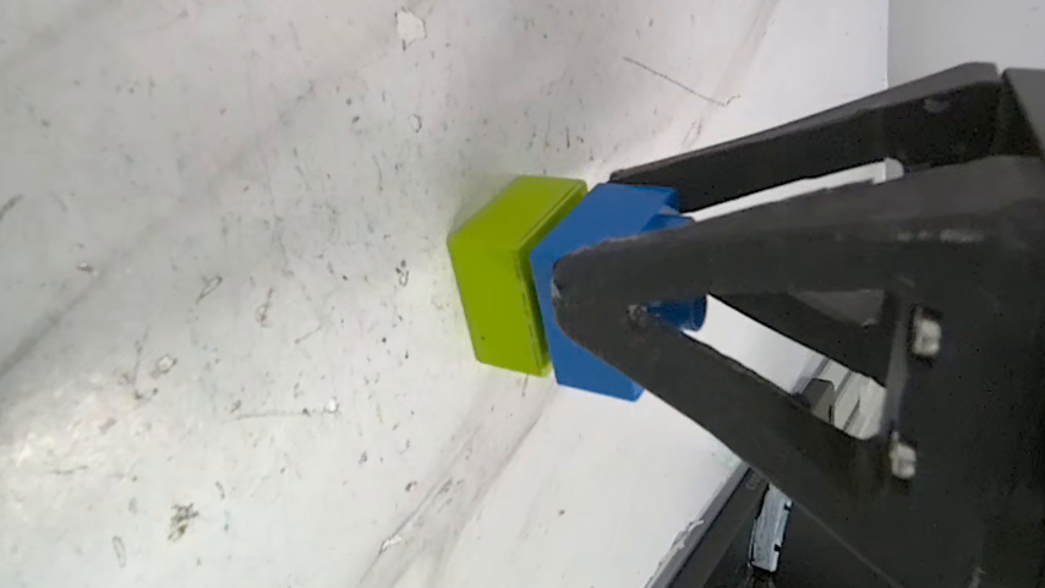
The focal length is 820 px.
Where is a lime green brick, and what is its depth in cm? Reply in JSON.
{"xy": [488, 245], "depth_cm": 17.8}
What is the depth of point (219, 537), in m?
0.140
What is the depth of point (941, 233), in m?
0.115
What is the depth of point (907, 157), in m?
0.164
